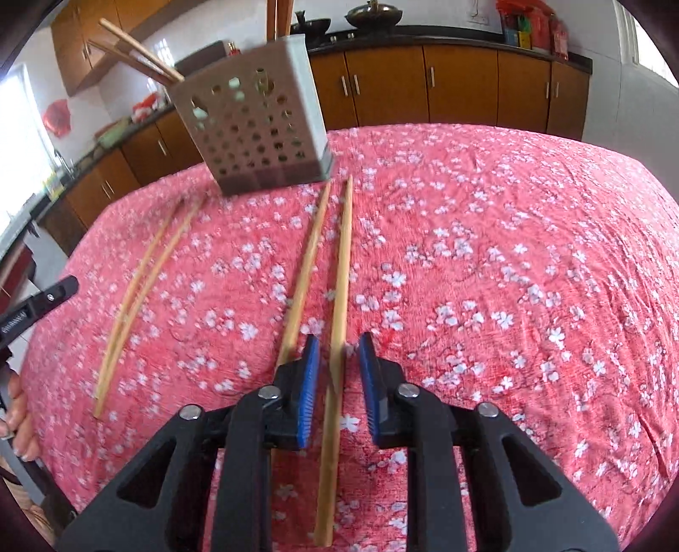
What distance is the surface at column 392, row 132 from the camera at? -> around 11.8 in
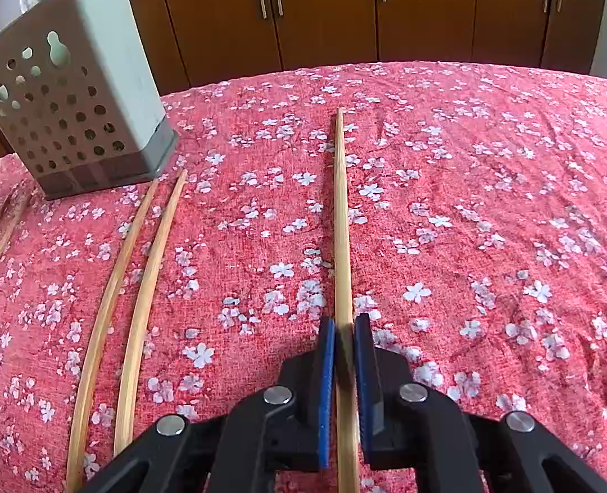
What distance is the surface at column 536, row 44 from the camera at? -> around 43.4 in
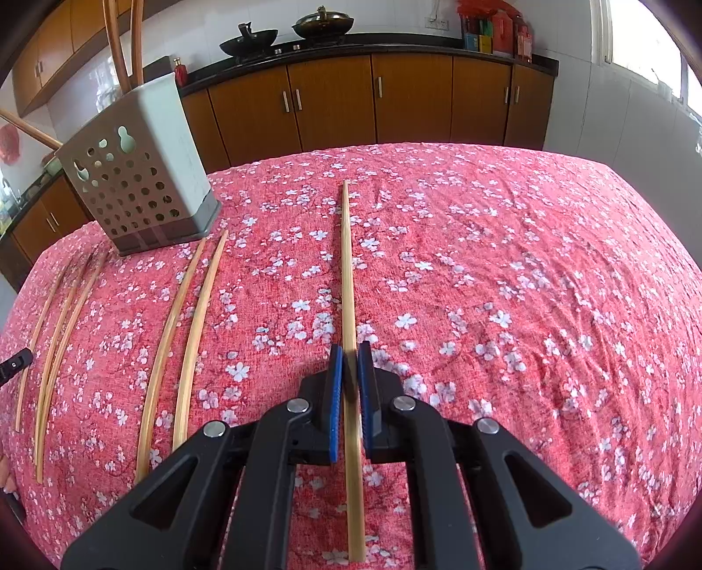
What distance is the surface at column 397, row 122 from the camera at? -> around 46.9 in
